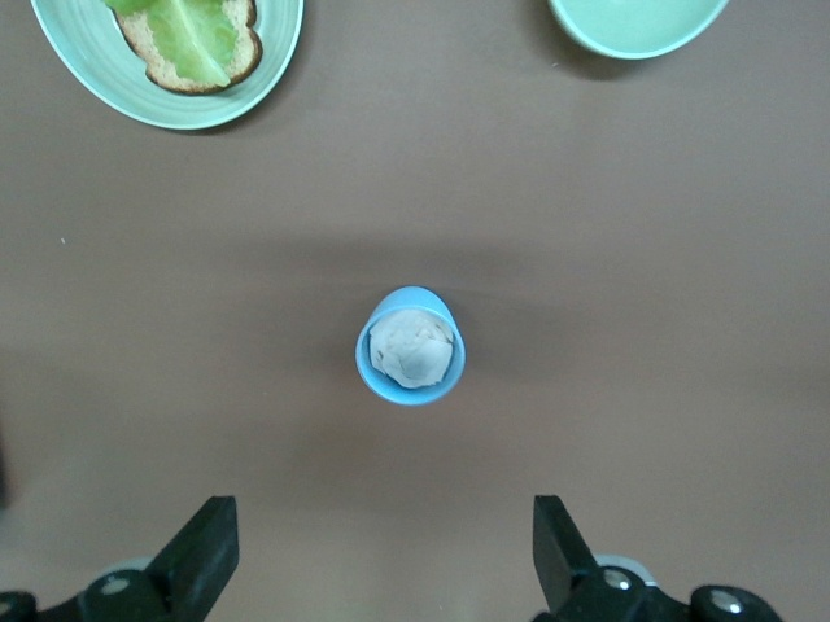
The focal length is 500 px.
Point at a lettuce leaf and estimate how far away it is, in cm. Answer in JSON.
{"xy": [195, 35], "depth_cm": 36.5}
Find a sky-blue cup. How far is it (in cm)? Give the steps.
Location: (410, 297)
Endpoints: (371, 389), (449, 311)
Span in the image = sqrt((449 - 371)^2 + (389 - 311)^2) = 110 px
Physical span ≈ 8.4 cm
Depth = focal length * physical span / span in the image = 500 * 8.4 / 110 = 38.2 cm
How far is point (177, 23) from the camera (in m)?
0.362
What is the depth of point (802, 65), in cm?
39.9
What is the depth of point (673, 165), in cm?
42.3
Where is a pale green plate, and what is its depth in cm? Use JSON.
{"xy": [82, 31], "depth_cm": 38.6}
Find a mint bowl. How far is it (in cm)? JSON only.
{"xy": [617, 29], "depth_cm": 37.5}
